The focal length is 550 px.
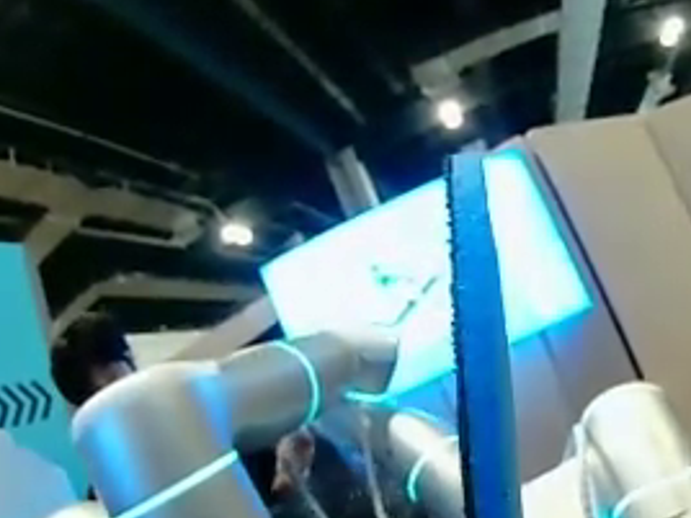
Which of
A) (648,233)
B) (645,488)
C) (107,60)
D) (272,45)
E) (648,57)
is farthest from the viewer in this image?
(648,57)

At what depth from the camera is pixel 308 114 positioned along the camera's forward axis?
5343mm

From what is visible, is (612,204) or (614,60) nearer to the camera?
(612,204)

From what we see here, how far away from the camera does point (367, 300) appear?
1.91 m

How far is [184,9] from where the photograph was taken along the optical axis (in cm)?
374.2

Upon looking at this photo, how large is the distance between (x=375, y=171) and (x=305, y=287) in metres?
4.42

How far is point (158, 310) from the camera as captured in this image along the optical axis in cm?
608.6

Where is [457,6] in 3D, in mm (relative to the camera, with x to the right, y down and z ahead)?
(838, -2354, 4570)

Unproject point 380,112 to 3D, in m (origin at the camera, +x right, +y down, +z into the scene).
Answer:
(0.294, -1.562, 5.667)

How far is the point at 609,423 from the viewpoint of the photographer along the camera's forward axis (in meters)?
0.41

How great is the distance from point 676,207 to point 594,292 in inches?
25.17

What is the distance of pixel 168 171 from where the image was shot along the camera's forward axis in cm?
523.5

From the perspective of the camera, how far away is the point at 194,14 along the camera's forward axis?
3820 mm

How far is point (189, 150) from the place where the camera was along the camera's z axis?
16.866 feet

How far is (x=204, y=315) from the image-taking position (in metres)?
6.23

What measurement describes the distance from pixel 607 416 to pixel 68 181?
5.22 meters

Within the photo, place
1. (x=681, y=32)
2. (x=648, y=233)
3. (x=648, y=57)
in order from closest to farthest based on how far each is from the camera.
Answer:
1. (x=648, y=233)
2. (x=681, y=32)
3. (x=648, y=57)

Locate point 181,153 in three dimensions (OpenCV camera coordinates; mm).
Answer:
(-1643, -1071, 5139)

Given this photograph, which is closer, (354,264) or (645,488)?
(645,488)

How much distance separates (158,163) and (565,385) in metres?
4.47

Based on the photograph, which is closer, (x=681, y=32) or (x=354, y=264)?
(x=354, y=264)

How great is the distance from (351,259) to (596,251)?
0.88m

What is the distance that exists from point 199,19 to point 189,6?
0.16 meters
